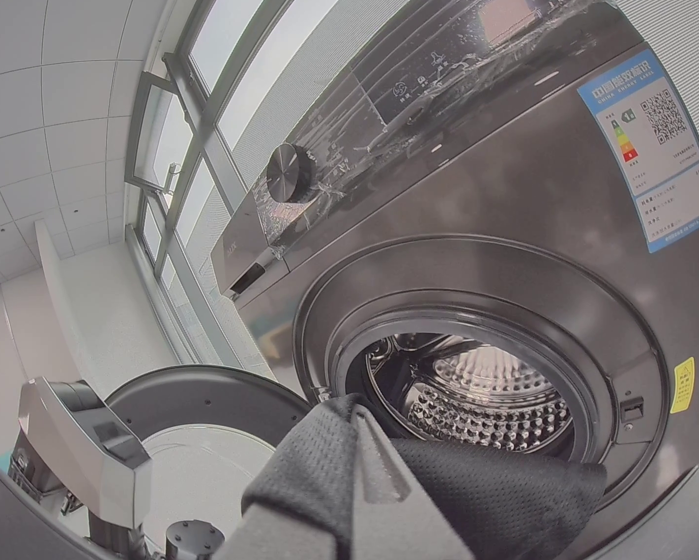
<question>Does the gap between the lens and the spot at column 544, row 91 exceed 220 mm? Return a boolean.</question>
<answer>false</answer>
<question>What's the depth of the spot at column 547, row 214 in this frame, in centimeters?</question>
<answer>Its depth is about 13.6 cm.</answer>
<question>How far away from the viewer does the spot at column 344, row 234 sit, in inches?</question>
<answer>I'd estimate 9.2 in.</answer>
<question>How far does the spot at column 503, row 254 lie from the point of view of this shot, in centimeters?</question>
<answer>That's 16.6 cm.</answer>
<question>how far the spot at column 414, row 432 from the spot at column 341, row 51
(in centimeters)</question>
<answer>Somewhere around 135.2 cm.</answer>
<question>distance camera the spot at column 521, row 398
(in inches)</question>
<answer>17.7 in from the camera.</answer>
